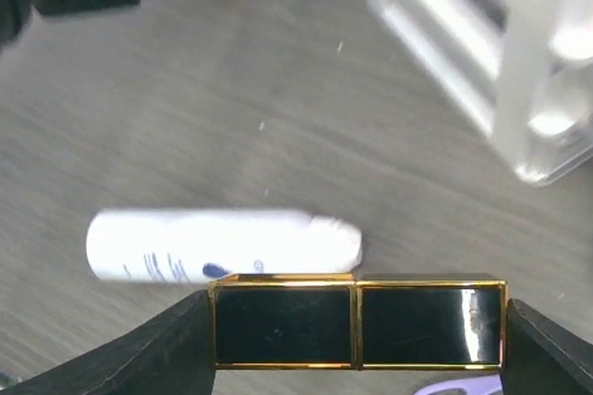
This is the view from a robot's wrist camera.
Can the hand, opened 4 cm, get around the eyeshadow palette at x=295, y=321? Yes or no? yes
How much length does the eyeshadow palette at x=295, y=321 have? roughly 7.3 cm
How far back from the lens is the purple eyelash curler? roughly 29.3 cm
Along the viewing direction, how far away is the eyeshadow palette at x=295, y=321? roughly 13.5 cm
